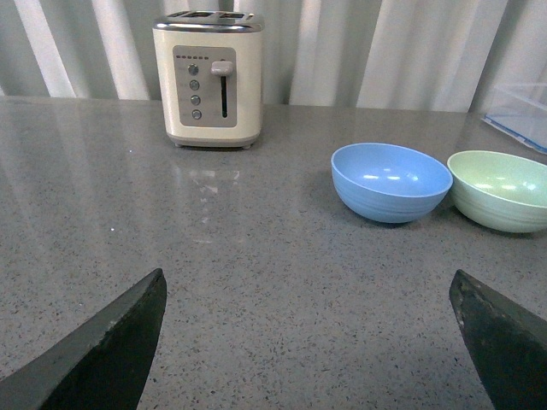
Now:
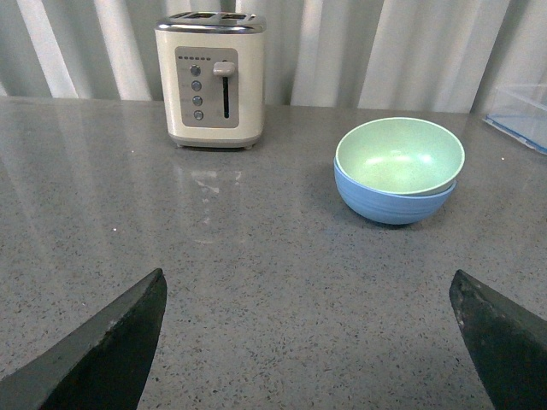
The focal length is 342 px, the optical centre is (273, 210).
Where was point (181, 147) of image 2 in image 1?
[179, 146]
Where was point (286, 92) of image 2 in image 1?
[285, 91]
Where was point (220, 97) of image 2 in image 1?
[218, 97]
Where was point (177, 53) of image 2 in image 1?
[175, 52]
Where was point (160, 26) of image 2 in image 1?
[157, 25]
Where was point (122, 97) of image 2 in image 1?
[120, 97]
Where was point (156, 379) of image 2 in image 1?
[154, 380]
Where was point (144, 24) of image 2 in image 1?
[142, 23]
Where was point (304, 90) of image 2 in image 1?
[303, 90]
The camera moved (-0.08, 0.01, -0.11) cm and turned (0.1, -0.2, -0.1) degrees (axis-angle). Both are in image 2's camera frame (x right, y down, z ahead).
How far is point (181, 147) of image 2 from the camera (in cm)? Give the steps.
Match in image 1: (179, 146)
Lens distortion: small
With the camera's turn undone = (179, 146) rotated by (-0.1, 0.2, 0.1) degrees = (180, 147)
Disparity in x = 180 − 181 = -1 px, too small to triangulate
Depth ≈ 55.9 cm
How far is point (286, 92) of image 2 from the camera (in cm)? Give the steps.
Match in image 1: (285, 91)
Lens distortion: small
With the camera's turn undone = (285, 91) rotated by (-0.1, 0.2, 0.1) degrees = (286, 92)
Disparity in x = 286 − 286 = 0 px, too small to triangulate
Depth ≈ 77.4 cm
